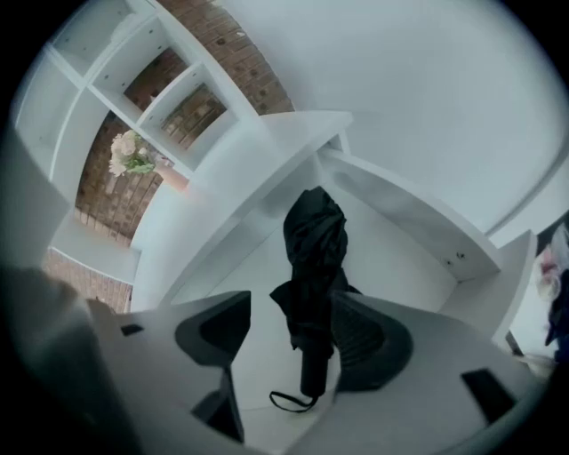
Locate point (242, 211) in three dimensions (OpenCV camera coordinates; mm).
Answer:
(-54, -17, 152)

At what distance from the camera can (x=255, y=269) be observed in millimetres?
260

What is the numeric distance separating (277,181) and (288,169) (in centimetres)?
1.9

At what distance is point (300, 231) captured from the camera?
152 millimetres

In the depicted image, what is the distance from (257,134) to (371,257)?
0.315 meters

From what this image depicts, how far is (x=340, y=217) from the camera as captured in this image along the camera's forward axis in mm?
152

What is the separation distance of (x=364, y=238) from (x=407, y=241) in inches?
2.75

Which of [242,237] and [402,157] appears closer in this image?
[242,237]

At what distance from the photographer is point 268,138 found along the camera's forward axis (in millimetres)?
204

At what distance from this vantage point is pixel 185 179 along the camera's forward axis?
0.400 m

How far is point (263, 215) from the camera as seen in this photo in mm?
242

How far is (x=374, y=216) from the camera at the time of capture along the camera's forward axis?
0.208m

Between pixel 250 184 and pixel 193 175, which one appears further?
pixel 193 175

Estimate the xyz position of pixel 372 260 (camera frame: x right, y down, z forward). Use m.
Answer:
(0.129, 0.054, 0.185)

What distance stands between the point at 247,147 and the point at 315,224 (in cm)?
20.0

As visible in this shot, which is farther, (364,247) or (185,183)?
(185,183)

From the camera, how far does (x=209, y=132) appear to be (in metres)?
0.467
